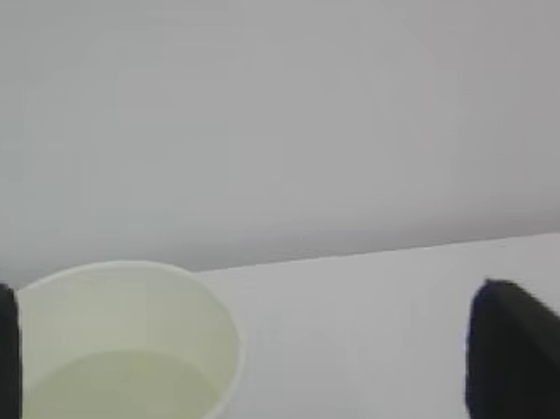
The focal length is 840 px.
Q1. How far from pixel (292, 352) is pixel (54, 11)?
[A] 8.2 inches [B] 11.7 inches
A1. [A]

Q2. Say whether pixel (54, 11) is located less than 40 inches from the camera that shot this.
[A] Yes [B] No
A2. [A]

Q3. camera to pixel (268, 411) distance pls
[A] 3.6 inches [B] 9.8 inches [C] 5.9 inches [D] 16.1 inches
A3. [D]

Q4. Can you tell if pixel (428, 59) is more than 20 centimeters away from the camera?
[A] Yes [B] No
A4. [A]

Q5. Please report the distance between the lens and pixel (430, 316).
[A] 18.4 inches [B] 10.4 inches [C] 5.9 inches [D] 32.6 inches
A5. [A]

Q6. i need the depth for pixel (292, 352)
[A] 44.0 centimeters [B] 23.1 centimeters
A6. [A]

